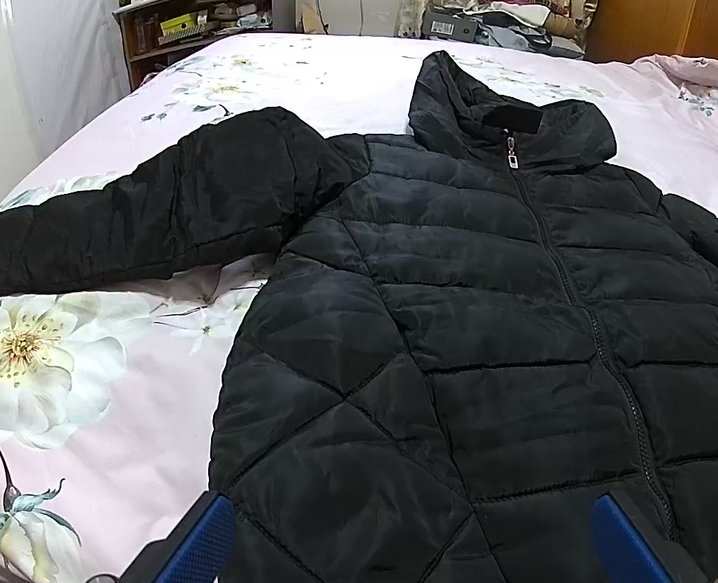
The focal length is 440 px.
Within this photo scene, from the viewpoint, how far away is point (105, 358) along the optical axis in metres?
0.261

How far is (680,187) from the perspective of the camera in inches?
19.27

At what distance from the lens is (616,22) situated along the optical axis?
1.376 meters

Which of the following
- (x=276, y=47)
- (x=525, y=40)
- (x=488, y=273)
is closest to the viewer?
(x=488, y=273)

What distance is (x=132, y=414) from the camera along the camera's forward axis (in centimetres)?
23.1

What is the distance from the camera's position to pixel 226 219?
319 mm

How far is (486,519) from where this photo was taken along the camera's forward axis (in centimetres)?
16.2

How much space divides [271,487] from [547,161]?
14.97 inches

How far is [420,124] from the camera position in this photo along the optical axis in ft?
1.401

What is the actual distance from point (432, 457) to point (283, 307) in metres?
0.122

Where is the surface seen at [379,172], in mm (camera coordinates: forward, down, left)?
(375, -106, -16)

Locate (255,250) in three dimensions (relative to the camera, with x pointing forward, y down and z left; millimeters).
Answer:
(325, -33, 79)

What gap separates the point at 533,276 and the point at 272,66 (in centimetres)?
74.8

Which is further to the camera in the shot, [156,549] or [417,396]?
[417,396]

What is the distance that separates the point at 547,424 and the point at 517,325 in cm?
6.8

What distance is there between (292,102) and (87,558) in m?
0.612

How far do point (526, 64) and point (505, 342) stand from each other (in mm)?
1008

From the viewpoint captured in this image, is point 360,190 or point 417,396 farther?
point 360,190

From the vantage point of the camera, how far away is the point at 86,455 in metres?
0.206

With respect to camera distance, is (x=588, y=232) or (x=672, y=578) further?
(x=588, y=232)

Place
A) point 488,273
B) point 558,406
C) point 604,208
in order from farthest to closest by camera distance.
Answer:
1. point 604,208
2. point 488,273
3. point 558,406

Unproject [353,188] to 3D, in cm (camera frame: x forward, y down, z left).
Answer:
(34.9, -8.4, 0.5)

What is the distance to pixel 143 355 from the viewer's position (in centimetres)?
26.6
